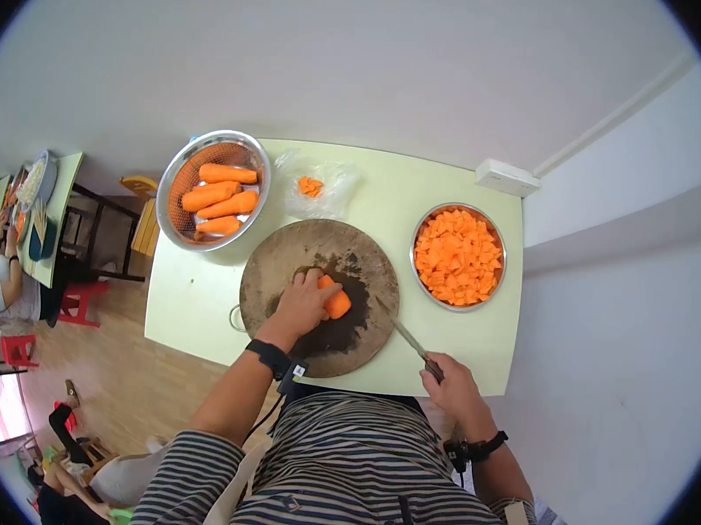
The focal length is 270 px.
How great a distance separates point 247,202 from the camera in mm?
561

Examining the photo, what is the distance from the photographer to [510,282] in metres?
0.586

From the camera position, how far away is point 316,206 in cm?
57.1

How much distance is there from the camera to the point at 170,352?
111.4 cm

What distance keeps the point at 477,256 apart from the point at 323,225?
1.172 feet

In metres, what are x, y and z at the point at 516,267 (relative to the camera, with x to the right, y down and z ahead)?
(0.426, 0.014, 0.601)

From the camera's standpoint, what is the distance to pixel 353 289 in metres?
0.550

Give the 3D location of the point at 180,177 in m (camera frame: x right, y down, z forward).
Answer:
(-0.415, -0.207, 0.541)

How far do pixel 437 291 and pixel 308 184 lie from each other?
0.378 metres

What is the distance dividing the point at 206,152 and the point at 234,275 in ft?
1.043

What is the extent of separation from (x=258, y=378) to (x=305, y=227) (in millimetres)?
325

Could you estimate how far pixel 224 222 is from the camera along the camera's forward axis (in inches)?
21.73

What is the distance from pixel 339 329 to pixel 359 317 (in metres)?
0.048

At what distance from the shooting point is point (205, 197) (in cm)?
54.6

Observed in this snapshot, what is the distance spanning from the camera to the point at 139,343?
3.780 ft

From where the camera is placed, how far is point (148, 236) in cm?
100.3

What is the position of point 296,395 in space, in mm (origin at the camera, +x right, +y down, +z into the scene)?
(-127, 315, 576)

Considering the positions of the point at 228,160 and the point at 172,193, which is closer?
the point at 172,193

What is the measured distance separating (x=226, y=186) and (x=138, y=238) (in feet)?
2.729
